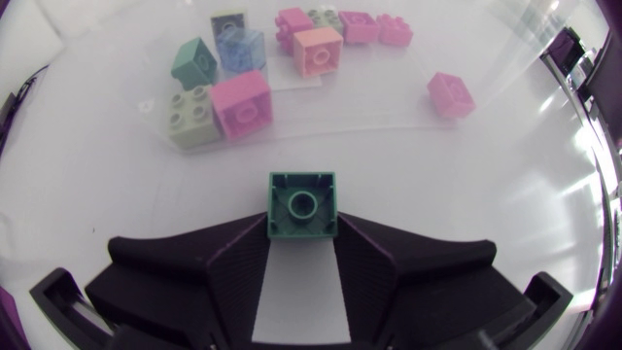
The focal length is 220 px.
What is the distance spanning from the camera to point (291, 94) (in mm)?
153

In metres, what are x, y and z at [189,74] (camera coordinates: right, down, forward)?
(-0.077, -0.058, 0.129)

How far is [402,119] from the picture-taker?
0.486 ft

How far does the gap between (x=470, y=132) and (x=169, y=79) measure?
26.8 centimetres

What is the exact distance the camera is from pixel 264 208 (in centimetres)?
11.7

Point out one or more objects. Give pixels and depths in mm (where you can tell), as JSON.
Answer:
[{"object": "dark green duplo brick", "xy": [301, 205], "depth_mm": 103}, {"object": "lone pink brick", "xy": [452, 95]}]

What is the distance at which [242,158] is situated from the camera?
130mm

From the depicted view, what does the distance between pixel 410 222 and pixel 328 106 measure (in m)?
0.093

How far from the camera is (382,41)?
0.179 metres

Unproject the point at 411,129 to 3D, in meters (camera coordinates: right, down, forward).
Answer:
(0.079, -0.021, 0.144)

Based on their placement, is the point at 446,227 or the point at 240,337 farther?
the point at 446,227

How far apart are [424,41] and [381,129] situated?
158mm

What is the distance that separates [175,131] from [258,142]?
5.2cm

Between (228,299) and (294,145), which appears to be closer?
(228,299)

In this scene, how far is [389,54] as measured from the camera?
0.598ft

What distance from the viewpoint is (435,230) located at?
0.113m

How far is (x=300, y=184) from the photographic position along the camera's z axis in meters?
0.104

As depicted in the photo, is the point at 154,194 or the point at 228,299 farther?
the point at 154,194
